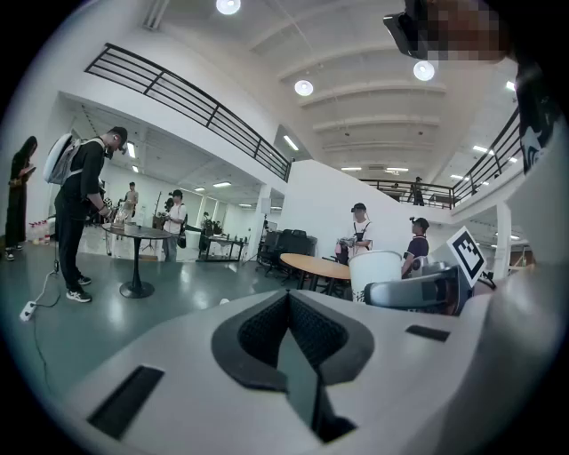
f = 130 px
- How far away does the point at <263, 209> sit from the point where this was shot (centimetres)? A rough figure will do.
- 322 cm
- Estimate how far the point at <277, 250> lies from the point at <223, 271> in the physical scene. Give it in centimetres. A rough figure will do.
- 118 cm
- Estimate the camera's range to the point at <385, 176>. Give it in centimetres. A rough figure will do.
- 613 cm
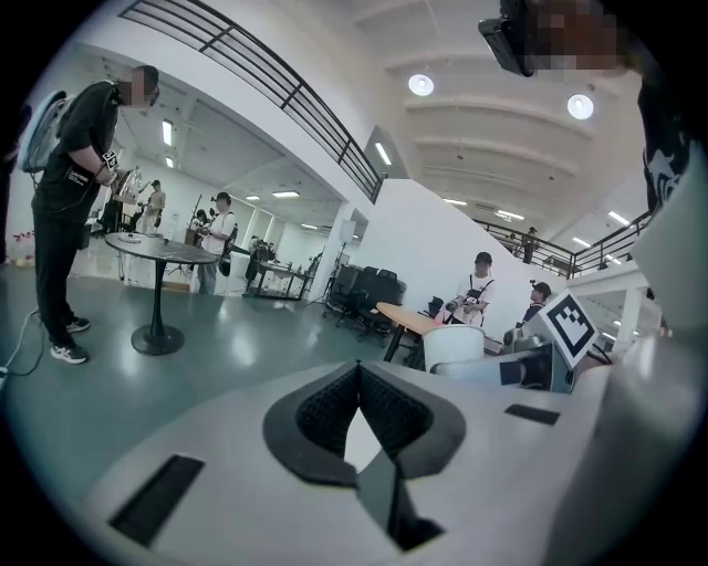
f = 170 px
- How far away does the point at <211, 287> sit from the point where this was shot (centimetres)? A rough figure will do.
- 203 cm
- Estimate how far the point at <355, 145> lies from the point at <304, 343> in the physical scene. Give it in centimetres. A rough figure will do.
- 393 cm
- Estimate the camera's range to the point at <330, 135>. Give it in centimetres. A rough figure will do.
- 248 cm
